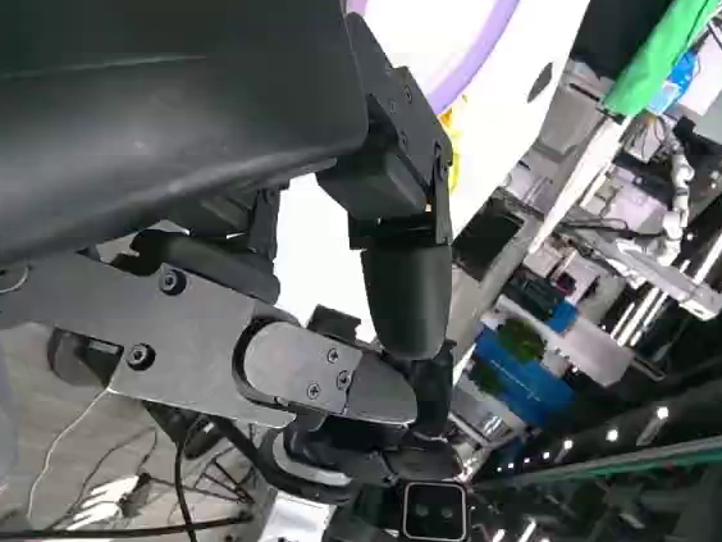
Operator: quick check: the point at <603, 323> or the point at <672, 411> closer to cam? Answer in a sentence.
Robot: The point at <672, 411> is nearer.
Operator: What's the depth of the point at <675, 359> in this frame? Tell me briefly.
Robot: Roughly 15 feet from the viewpoint.
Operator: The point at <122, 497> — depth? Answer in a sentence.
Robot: The depth is 7 feet.
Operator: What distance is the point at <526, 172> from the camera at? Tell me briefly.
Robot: Roughly 8 feet from the viewpoint.
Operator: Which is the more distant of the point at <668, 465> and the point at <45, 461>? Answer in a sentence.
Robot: The point at <668, 465> lies farther out.
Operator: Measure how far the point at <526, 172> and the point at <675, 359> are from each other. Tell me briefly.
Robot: Somewhere around 11 feet.
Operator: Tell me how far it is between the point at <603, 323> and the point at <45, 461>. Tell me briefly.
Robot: Somewhere around 16 feet.
